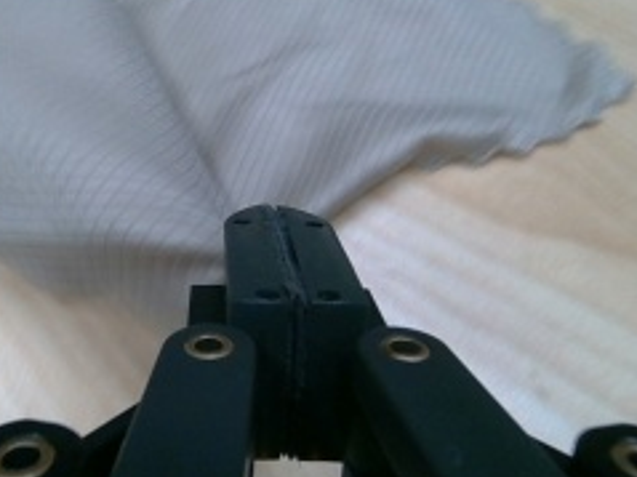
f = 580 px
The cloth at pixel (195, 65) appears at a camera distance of eighteen centimetres.
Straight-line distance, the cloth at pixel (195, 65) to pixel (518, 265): eleven centimetres.
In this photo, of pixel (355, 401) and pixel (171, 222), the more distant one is pixel (171, 222).
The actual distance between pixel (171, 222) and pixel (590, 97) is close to fourteen centimetres.
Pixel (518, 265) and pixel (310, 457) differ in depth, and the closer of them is pixel (310, 457).
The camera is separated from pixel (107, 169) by twelve centimetres.
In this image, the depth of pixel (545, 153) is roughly eighteen centimetres.
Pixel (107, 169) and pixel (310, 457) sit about seven centimetres from each other.
